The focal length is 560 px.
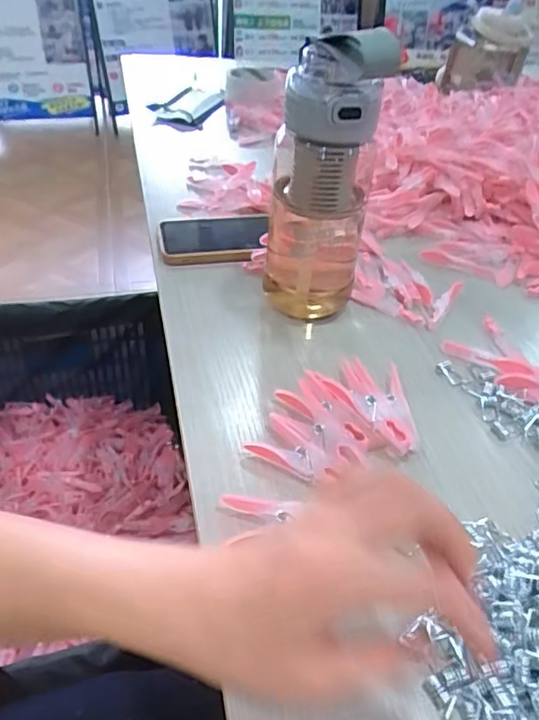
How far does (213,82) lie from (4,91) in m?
2.032

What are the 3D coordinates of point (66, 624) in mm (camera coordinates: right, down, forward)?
(-96, 125, 265)

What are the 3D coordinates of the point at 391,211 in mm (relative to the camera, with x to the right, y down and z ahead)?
(136, -164, 622)

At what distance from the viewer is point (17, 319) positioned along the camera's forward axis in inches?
42.15

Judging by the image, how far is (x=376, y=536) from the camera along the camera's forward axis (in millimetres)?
232

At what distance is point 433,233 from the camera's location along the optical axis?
60.8 centimetres

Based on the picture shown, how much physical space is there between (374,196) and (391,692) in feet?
1.643

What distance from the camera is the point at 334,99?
374mm

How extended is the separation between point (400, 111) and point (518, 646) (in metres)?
0.711

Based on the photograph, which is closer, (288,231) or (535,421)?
(535,421)

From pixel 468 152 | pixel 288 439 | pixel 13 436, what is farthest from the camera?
pixel 13 436

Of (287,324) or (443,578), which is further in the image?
(287,324)

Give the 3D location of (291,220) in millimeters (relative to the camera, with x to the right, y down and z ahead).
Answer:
(19, -117, 472)

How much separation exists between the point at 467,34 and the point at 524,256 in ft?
1.769

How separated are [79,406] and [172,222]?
680mm

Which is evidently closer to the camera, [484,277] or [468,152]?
[484,277]

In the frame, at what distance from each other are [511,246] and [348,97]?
30.7cm

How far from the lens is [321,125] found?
388mm

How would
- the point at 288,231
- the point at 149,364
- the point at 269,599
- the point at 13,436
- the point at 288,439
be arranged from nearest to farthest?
the point at 269,599 < the point at 288,439 < the point at 288,231 < the point at 13,436 < the point at 149,364

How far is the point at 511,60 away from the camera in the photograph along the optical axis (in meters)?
0.922

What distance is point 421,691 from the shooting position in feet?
0.913

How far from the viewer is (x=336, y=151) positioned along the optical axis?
40.5cm

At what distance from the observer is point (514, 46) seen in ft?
2.962
